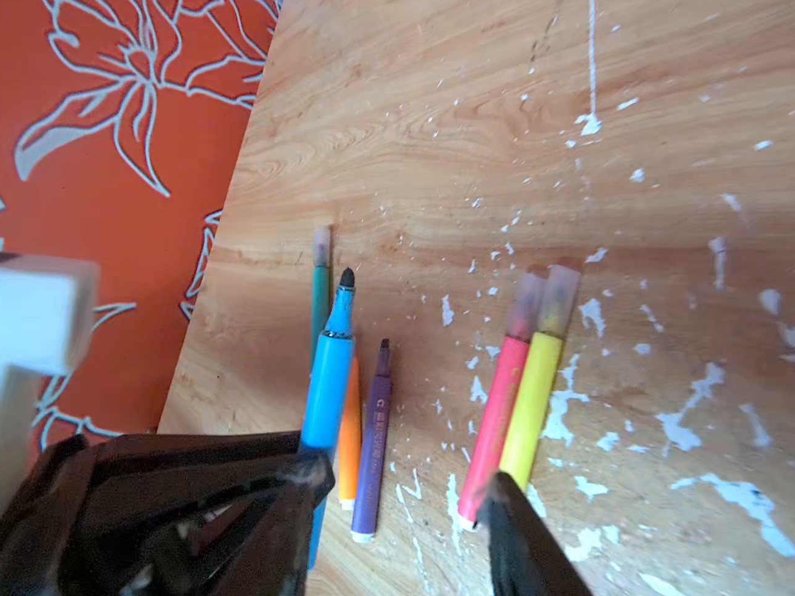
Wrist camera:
Which wording, farther from or closer to, turns 'the teal-green pen at x=321, y=249 is ___ the lens than the blue pen at x=334, y=351' into an incorrect statement?
closer to
In the camera image, if the gripper moves a little to the left, is it moving away from or toward the teal-green pen at x=321, y=249?
toward
To get the blue pen at x=334, y=351 sharp after focusing on the teal-green pen at x=321, y=249, would the focus have to move farther out?
no
Measuring in pixels up from the bottom edge of the photo, is the teal-green pen at x=321, y=249 at a greater height than the blue pen at x=334, y=351?
yes
Sweeping your gaze up the frame from its lower edge, which would you notice first, the teal-green pen at x=321, y=249 or the purple pen at x=383, y=384?
the purple pen
